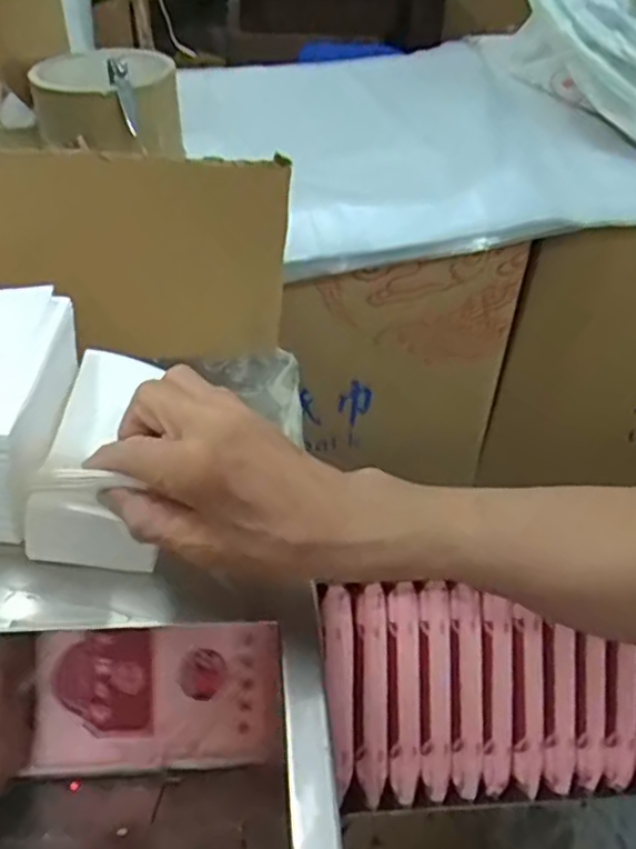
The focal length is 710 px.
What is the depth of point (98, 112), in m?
0.463
